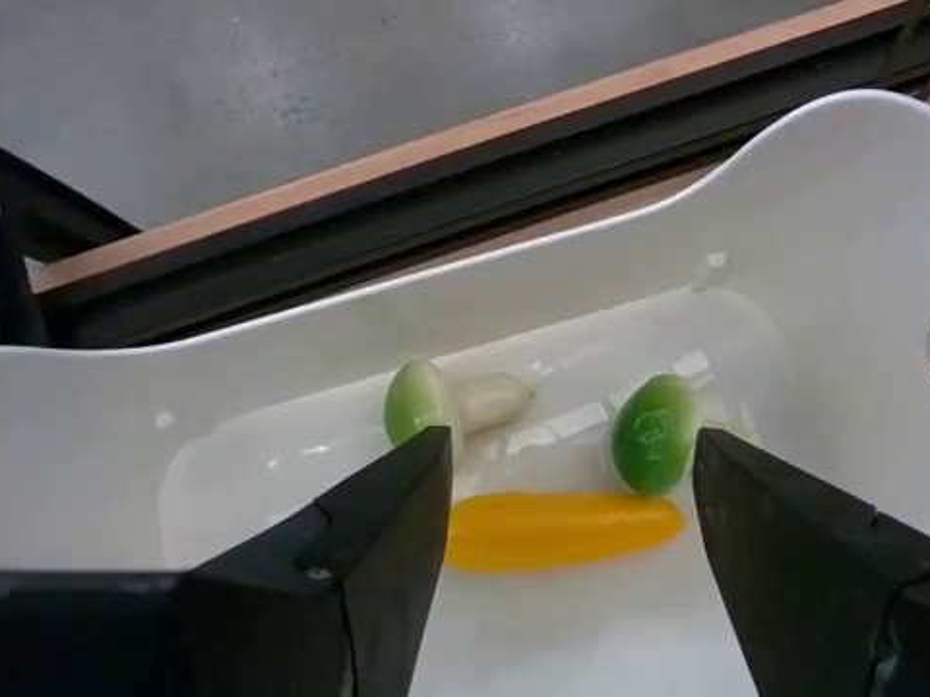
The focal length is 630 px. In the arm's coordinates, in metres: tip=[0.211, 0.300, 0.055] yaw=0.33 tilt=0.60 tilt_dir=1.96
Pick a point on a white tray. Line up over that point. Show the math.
White tray: at (894, 252)
Spot straight below the gripper: (559, 481)
Error right in the image: about 0.064 m
Error up in the image: about 0.039 m
Image right, in the arm's axes = (cos(yaw), sin(yaw)) = (cos(0.33), sin(0.33)) = (0.946, 0.324)
Image up, in the arm's axes = (-sin(yaw), cos(yaw)) = (-0.324, 0.946)
Move = error right * image right + error up * image up = 0.064 * (0.946, 0.324) + 0.039 * (-0.324, 0.946) = (0.048, 0.058) m
New position = tip + move = (0.211, 0.300) + (0.048, 0.058) = (0.259, 0.358) m
Distance to move = sqrt(0.048^2 + 0.058^2) = 0.075 m
Lined up to begin with (within 0.02 m)? 0.075 >= 0.02, so no
